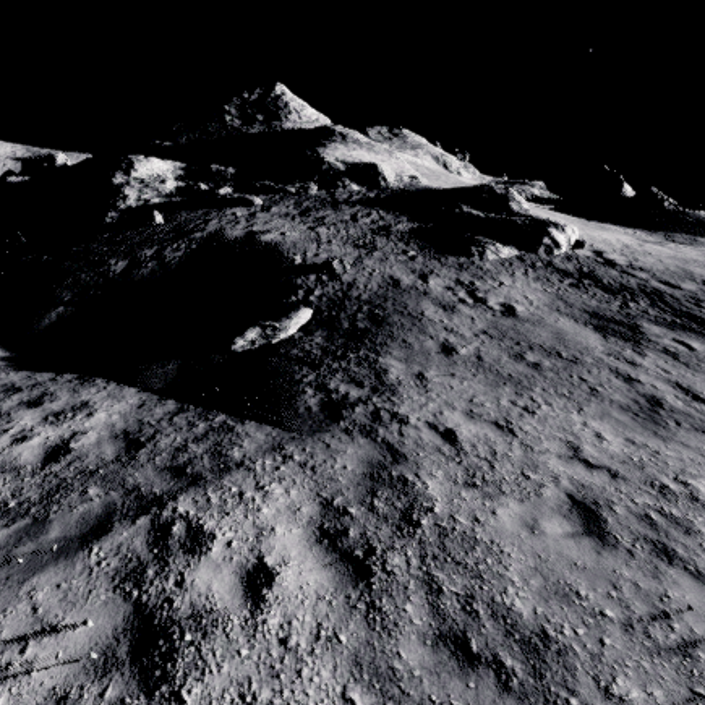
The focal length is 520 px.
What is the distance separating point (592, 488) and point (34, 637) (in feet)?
21.7

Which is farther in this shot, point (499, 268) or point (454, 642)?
point (499, 268)

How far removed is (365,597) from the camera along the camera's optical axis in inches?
198

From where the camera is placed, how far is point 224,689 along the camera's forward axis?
156 inches

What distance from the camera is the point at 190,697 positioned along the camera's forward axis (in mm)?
3866

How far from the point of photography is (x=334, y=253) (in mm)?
19647

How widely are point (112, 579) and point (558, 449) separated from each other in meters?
6.39

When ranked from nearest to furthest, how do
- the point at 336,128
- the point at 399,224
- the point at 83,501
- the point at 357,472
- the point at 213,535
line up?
1. the point at 213,535
2. the point at 83,501
3. the point at 357,472
4. the point at 399,224
5. the point at 336,128

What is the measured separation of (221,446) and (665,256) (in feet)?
77.2

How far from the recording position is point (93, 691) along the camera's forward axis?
3793 mm

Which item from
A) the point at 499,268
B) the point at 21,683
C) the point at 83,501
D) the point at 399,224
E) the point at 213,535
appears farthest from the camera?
the point at 399,224

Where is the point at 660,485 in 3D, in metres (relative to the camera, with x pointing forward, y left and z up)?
(7.26, -4.29, -1.87)

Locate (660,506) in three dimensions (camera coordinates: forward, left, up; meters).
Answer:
(6.76, -4.01, -2.02)

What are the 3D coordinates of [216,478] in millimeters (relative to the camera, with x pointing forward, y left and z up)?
(6532, 1755, -1635)

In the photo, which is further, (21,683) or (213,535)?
(213,535)

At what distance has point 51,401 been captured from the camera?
9359mm

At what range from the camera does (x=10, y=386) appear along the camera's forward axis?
33.5 feet

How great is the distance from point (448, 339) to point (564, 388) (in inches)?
123

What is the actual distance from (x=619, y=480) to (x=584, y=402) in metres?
2.72

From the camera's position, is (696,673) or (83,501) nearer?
(696,673)

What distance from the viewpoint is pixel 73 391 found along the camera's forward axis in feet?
32.9

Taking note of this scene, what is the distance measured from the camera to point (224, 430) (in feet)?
26.7

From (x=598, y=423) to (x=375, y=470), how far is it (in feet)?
14.6
